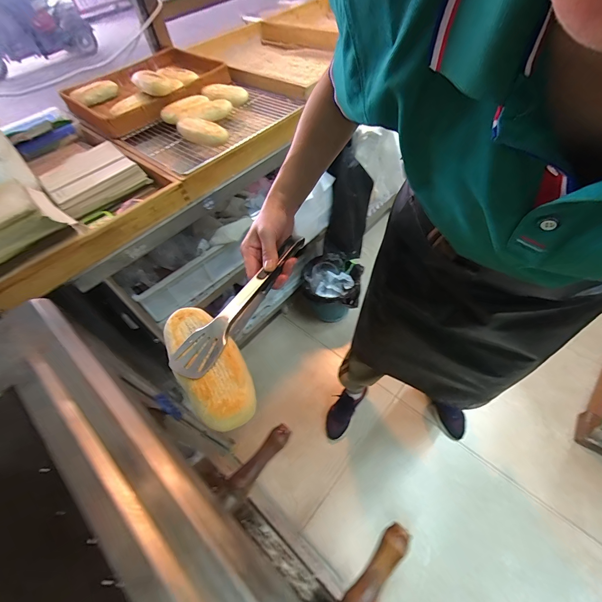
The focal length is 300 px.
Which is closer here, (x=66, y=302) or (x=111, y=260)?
(x=111, y=260)

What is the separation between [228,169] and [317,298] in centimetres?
68.6

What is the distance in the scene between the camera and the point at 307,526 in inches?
38.06

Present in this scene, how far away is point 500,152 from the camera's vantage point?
21.0 centimetres

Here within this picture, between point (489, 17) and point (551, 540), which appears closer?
point (489, 17)

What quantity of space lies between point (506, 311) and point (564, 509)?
3.208 feet

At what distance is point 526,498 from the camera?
101.9cm

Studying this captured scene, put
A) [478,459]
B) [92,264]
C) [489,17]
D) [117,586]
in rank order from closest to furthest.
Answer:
[489,17], [117,586], [92,264], [478,459]

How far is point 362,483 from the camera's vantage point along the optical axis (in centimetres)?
106.3

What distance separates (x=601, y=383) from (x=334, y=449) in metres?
1.032

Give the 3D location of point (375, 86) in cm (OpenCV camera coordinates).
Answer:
(5.8, -16.8, 23.7)

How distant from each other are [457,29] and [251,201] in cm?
84.2

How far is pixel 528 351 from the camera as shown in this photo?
1.791 ft

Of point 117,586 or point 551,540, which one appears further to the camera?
point 551,540

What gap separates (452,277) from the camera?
0.495 metres

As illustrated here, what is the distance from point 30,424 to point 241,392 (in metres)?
0.195

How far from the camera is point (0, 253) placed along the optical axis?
0.523 m

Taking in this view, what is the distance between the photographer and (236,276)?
1002 mm

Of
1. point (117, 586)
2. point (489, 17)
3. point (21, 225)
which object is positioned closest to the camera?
point (489, 17)

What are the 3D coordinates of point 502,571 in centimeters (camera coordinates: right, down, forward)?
(61.3, 82.5, 92.4)

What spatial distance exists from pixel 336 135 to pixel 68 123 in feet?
2.910

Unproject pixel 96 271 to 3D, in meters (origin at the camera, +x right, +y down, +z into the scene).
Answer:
(-0.418, -0.061, 0.621)

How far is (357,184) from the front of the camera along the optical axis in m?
1.088
